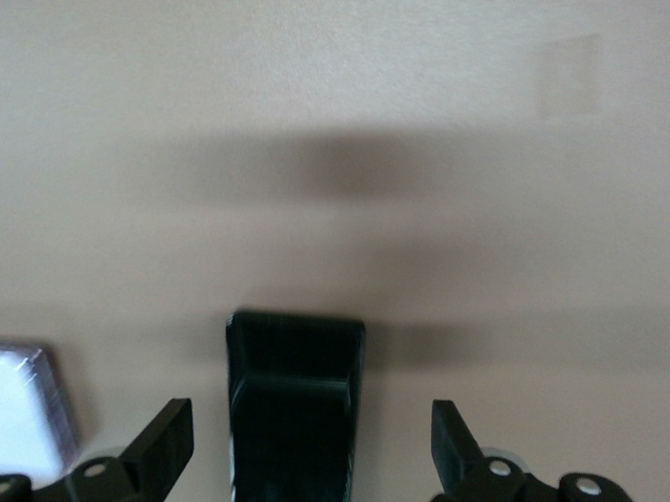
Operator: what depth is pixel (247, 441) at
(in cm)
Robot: 21.7 cm.
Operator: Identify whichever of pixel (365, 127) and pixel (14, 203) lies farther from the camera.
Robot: Pixel (14, 203).
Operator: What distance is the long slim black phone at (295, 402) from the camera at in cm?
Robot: 20.6 cm.
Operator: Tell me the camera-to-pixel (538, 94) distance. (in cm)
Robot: 16.0 cm.
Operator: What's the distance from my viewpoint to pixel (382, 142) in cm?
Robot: 17.2 cm.
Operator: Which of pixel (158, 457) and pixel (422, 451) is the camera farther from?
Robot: Pixel (422, 451).
